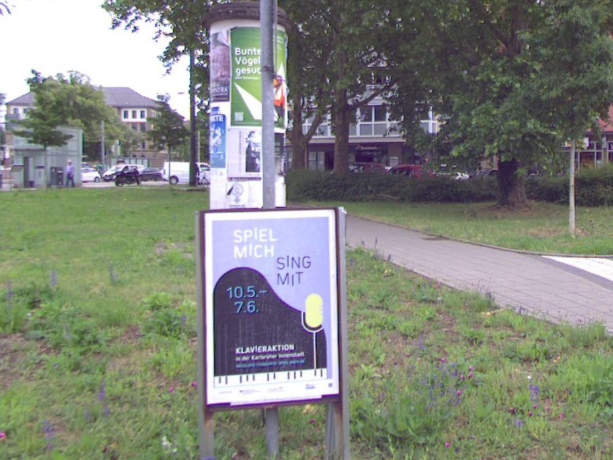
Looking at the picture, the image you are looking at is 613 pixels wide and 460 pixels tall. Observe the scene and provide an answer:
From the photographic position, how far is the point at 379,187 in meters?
26.8

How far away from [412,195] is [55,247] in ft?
50.4

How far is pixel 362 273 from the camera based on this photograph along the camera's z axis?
882cm

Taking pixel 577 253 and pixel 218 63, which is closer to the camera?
pixel 577 253

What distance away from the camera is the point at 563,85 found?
12.5 m

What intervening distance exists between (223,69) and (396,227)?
6.57m

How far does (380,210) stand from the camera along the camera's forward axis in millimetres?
21605

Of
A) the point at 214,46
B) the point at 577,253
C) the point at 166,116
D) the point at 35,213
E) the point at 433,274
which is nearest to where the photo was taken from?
the point at 433,274

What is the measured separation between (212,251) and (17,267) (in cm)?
279

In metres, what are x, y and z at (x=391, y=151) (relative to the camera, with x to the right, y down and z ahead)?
(6.39, -5.65, 48.61)

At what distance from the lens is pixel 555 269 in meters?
9.04

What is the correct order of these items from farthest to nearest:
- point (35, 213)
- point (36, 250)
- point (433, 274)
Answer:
1. point (35, 213)
2. point (36, 250)
3. point (433, 274)

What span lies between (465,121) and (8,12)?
1329 cm

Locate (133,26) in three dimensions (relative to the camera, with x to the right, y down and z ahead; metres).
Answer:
(-7.05, -8.07, 27.42)

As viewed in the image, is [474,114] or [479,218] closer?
[474,114]

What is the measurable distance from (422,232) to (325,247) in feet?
14.4

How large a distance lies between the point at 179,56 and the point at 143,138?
14685mm

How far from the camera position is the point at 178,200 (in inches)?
1070

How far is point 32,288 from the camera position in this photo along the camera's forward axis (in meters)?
7.21

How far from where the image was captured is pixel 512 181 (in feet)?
68.7

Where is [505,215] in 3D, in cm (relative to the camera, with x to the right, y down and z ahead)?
(597, -40, 1915)

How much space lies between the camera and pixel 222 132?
1154 centimetres

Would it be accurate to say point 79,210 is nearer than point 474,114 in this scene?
No
